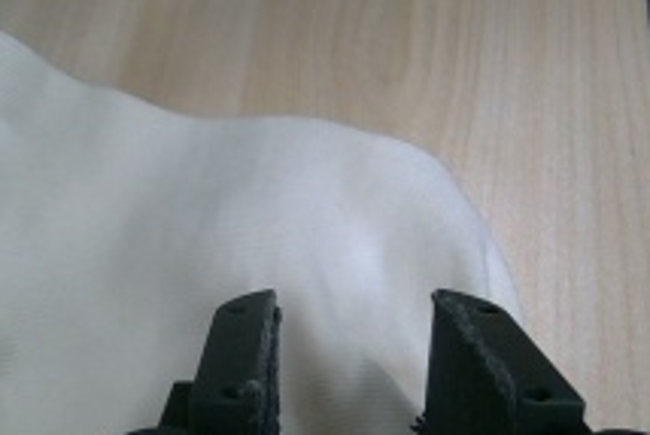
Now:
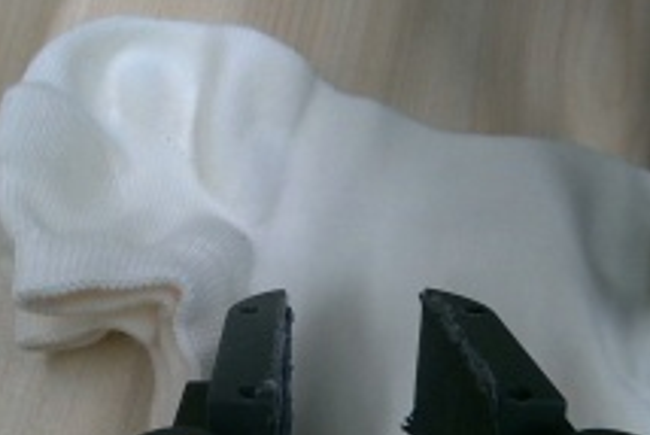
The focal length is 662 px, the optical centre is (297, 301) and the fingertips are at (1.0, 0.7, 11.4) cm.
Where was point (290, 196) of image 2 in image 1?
[20, 193]
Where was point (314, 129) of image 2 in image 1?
[45, 121]
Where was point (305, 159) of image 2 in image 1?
[33, 153]
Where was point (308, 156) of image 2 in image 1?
[37, 150]
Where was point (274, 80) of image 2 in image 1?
out of view
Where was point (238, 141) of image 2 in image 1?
out of view
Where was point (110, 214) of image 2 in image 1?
out of view
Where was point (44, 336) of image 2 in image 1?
out of view
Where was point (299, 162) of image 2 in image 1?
[26, 157]
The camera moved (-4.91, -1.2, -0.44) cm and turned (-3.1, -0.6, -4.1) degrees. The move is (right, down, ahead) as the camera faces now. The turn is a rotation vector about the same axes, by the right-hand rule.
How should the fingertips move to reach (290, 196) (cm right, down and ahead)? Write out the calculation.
Match in image 1: (20, 193)
Lens distortion: small
With the camera's turn undone = (20, 193) rotated by (3.1, 0.6, 4.1) degrees = (35, 137)
Disparity in x = 35 - 290 = -255 px
Pixels from centre = 35 - 297 = -262 px
Depth = (focal length · move right - pixels from centre · move ahead) / disparity = (662 · (-4.91) - (-262) · (-0.44)) / (-255) = (-3250.42 - 115.28) / (-255) = -3365.7 / (-255) = 13.2 cm
Right of the camera = (x - centre x) · depth / focal length = (290 - 297) · 13.2 / 662 = -0.1 cm
Down from the camera = (y - centre y) · depth / focal length = (196 - 301) · 13.2 / 662 = -2.1 cm
Offset = (right, down, depth) - fingertips = (-0.1, -2.1, 13.2) - (1.0, 0.7, 11.4) = (-1.1, -2.8, 1.8) cm
Would the fingertips close on that exact spot? no
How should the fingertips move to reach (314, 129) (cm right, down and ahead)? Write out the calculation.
Match in image 1: (45, 121)
Lens distortion: small
With the camera's turn undone = (45, 121) rotated by (3.1, 0.6, 4.1) degrees = (64, 65)
Disparity in x = 64 - 314 = -250 px
Pixels from centre = 64 - 297 = -233 px
Depth = (focal length · move right - pixels from centre · move ahead) / disparity = (662 · (-4.91) - (-233) · (-0.44)) / (-250) = (-3250.42 - 102.52) / (-250) = -3352.94 / (-250) = 13.4 cm
Right of the camera = (x - centre x) · depth / focal length = (314 - 297) · 13.4 / 662 = 0.3 cm
Down from the camera = (y - centre y) · depth / focal length = (129 - 301) · 13.4 / 662 = -3.5 cm
Offset = (right, down, depth) - fingertips = (0.3, -3.5, 13.4) - (1.0, 0.7, 11.4) = (-0.7, -4.2, 2.0) cm
Would the fingertips close on that exact spot? no
